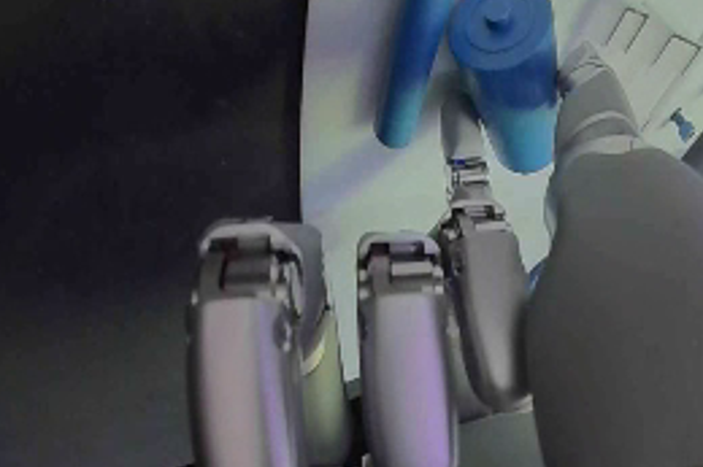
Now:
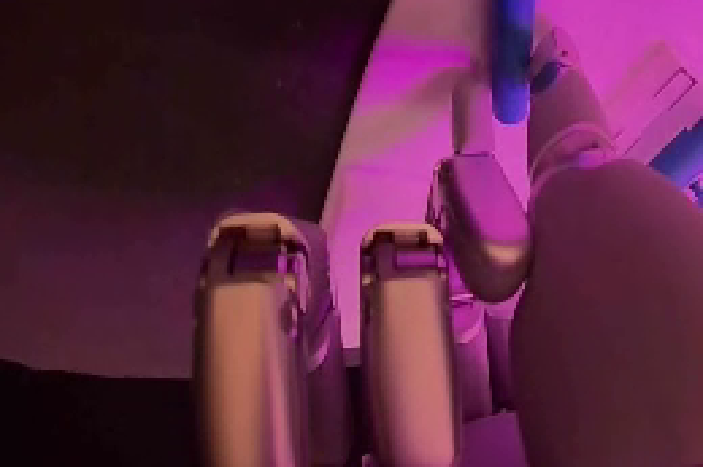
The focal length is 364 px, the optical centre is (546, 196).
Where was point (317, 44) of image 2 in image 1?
[248, 107]
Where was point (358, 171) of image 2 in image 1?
[323, 211]
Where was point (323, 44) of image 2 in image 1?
[253, 105]
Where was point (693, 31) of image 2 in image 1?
out of view
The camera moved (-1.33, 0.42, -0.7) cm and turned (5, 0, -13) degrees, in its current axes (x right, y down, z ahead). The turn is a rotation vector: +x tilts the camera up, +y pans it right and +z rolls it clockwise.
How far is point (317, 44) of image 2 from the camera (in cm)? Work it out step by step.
In image 1: (248, 107)
Lens distortion: too large to triangulate
Depth by eye ≈ 9.9 cm
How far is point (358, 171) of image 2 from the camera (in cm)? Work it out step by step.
In image 1: (323, 211)
Lens distortion: too large to triangulate
Depth by eye ≈ 14.3 cm
